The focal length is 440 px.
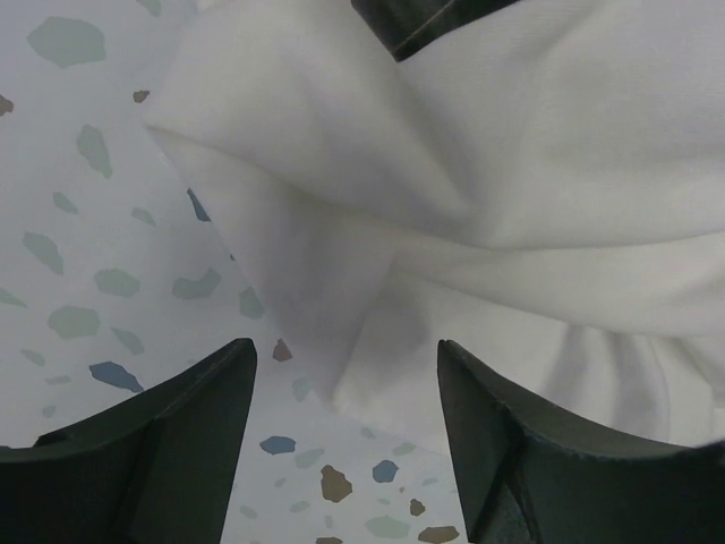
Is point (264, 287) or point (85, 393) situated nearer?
point (264, 287)

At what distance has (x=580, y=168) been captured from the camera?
112mm

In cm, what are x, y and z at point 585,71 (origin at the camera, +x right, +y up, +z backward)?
(4.7, 4.4, -9.5)

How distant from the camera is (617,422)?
0.19m

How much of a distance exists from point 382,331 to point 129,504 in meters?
0.11

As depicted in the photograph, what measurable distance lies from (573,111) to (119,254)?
14.6 centimetres

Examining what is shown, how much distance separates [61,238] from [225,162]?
0.07 meters

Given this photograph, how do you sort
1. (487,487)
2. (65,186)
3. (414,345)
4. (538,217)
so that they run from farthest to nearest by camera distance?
(414,345), (65,186), (538,217), (487,487)

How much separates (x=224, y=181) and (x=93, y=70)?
4.6 centimetres

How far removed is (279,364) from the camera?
0.575 ft

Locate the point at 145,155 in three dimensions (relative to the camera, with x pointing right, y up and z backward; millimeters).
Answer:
(-70, 37, -136)

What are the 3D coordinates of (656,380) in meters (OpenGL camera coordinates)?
(0.119, -0.043, -0.182)

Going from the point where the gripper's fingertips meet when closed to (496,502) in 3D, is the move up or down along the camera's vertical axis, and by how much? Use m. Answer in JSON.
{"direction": "down", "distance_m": 0.019}

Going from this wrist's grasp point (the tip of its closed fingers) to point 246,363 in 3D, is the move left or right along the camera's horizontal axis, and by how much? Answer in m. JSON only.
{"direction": "left", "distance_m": 0.030}

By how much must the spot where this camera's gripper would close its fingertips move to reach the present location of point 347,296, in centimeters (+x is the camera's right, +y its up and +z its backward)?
(0.0, 1.7, -1.3)

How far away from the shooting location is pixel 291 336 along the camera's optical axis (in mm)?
169

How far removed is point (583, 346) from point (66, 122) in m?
0.20

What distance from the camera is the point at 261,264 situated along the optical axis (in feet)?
0.51

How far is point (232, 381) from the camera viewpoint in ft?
0.40

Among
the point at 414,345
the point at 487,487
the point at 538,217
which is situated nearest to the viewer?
the point at 487,487

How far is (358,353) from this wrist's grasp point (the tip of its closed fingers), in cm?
2.6

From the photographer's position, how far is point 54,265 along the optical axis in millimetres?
154

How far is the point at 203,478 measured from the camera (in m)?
0.10

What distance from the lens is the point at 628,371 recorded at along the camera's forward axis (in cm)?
17.9

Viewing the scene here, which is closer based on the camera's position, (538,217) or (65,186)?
(538,217)
